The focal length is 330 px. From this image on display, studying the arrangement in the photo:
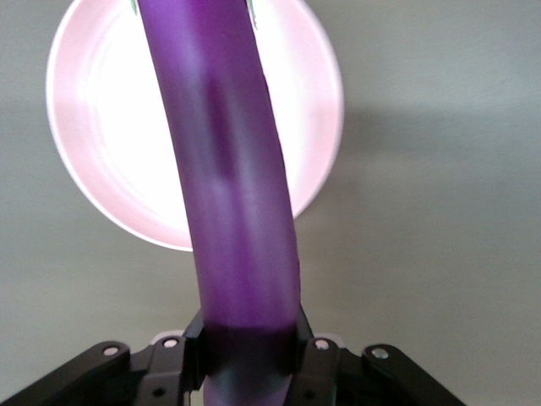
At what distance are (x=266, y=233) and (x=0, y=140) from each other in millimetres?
268

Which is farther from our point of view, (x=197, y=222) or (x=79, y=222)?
(x=79, y=222)

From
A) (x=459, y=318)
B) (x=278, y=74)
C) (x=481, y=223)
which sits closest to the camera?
(x=278, y=74)

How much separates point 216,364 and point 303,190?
14.6 cm

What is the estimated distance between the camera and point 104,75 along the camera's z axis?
23.3 cm

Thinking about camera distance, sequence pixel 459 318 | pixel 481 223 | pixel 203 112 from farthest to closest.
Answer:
1. pixel 459 318
2. pixel 481 223
3. pixel 203 112

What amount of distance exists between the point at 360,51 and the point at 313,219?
131 millimetres

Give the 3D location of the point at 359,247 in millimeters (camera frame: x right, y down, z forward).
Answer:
(73, 34, 277)

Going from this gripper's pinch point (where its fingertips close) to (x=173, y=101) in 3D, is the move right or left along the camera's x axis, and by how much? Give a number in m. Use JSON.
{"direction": "left", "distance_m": 0.017}

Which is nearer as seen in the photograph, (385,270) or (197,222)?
(197,222)

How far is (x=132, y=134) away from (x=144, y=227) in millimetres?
71

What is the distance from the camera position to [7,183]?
0.26 metres

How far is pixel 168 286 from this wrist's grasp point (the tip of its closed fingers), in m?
0.15

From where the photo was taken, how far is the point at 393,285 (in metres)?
0.29

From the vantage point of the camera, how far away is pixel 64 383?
9.3 centimetres

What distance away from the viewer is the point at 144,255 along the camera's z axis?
0.919ft

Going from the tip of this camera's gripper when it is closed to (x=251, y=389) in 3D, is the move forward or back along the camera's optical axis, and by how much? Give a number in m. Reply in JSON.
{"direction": "back", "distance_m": 0.050}

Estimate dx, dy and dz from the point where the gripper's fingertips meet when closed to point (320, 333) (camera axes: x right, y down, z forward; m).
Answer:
(0.054, 0.055, 0.137)

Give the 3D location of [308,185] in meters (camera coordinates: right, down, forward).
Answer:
(0.026, -0.015, 0.237)

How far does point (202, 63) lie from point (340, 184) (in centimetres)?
19.1

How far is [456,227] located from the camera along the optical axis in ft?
0.89

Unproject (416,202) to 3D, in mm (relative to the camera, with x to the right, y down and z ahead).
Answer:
(116, -3, 265)

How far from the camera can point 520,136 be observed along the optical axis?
24.9 centimetres

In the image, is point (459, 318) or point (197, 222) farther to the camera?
point (459, 318)

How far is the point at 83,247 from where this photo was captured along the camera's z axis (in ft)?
0.91

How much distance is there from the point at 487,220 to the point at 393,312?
0.11 m

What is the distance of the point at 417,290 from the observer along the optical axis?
28.8 centimetres
